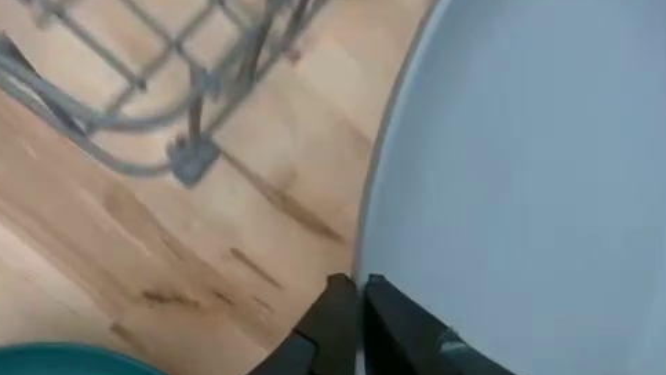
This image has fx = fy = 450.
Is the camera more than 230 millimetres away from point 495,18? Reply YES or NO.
NO

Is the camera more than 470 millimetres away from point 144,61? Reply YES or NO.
NO

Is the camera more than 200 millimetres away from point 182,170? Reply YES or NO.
YES

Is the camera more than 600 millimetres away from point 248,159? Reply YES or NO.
NO

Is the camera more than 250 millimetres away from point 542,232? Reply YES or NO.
NO

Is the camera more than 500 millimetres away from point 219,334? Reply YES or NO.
NO

